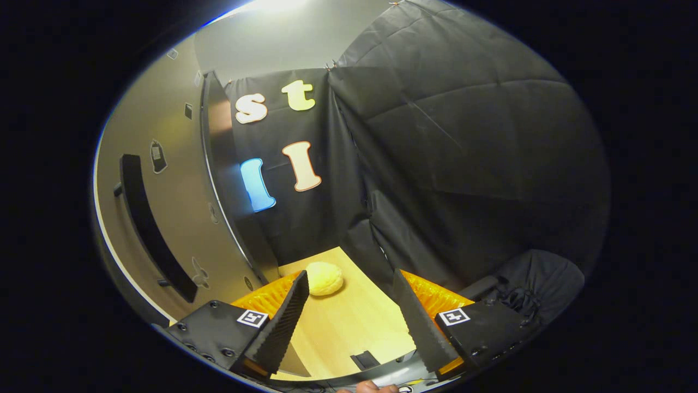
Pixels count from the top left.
As far as I can tell, pixel (381, 328) is 41.2 centimeters from the camera.
In this photo, of pixel (378, 167) and the yellow plush ball at (324, 278), the more distant one is pixel (378, 167).
Comparing pixel (229, 166) and pixel (359, 176), the more distant object is pixel (359, 176).
In this image, the depth of pixel (274, 214) is roughly 88.8 centimeters.
Seen from the camera, pixel (388, 193) lies at a depth of 86.3 centimeters.
